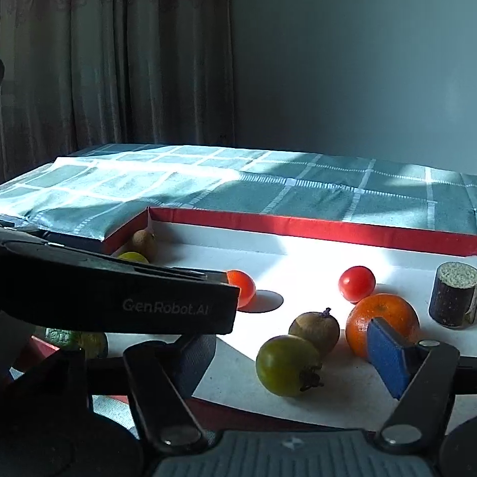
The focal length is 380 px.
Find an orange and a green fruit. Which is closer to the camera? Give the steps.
Orange: at (364, 307), depth ≈ 21.7 cm
Green fruit: at (288, 363), depth ≈ 18.0 cm
Compare the depths: 18.0 < 21.7
Closer: green fruit
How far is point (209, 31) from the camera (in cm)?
118.8
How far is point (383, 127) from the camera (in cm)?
107.8
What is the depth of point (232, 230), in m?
0.33
